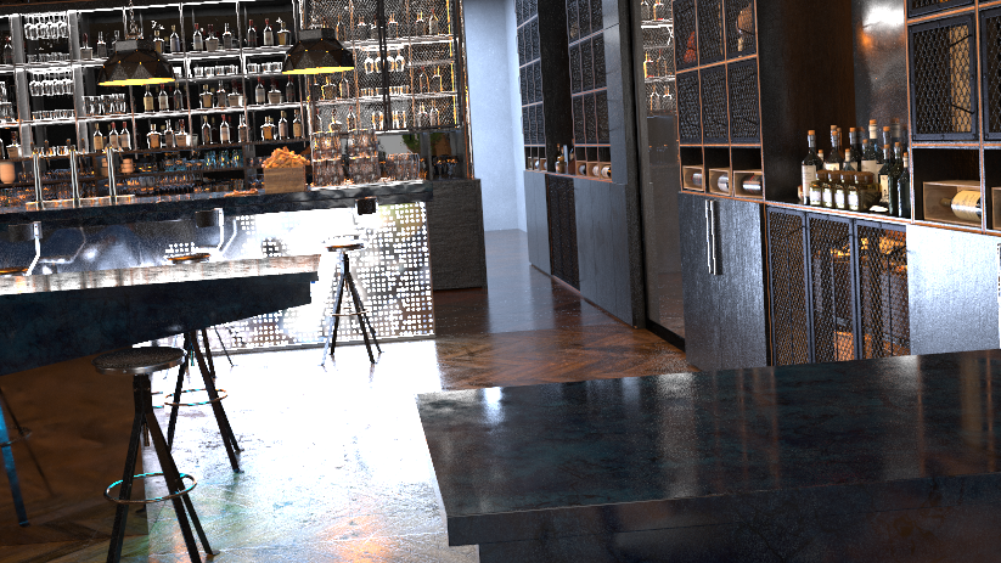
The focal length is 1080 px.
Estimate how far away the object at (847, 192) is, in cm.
446.0
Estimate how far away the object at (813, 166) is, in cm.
480.4
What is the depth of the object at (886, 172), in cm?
435.8
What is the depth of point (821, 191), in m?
4.645
